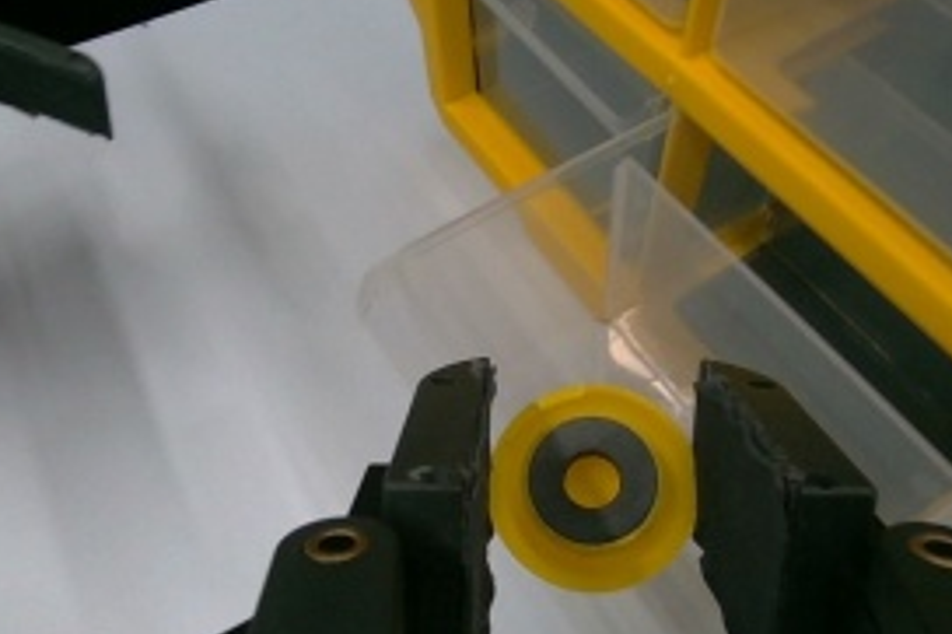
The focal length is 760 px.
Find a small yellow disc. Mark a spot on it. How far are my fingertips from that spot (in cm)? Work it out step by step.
Where the fingertips would meet: pixel (577, 408), depth ≈ 11.2 cm
Small yellow disc: pixel (607, 478), depth ≈ 8.8 cm
Forward = object depth - fingertip depth = 8.8 - 11.2 = -2.4 cm
Right of the fingertips ≈ 0.2 cm
Down from the fingertips ≈ 0.7 cm
Straight-line distance = √(forward² + right² + down²) = √((-2.4)² + 0.2² + 0.7²) = 2.5 cm
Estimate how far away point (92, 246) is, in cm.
31.6
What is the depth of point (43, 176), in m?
0.337
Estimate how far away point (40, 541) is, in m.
0.252
